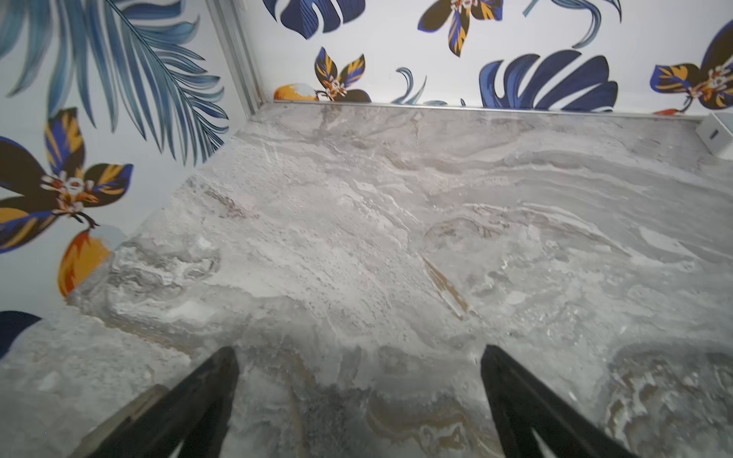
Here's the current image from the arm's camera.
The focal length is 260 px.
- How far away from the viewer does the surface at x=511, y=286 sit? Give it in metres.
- About 0.186 metres from the camera.
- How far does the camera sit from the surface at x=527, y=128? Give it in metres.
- 0.339 metres from the camera.
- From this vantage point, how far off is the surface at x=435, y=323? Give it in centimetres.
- 17.1 centimetres from the camera.
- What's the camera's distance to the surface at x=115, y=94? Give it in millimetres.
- 256 millimetres from the camera.
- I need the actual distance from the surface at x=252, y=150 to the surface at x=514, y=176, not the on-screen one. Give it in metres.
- Straight line: 0.318 metres.
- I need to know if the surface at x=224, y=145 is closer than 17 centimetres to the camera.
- No
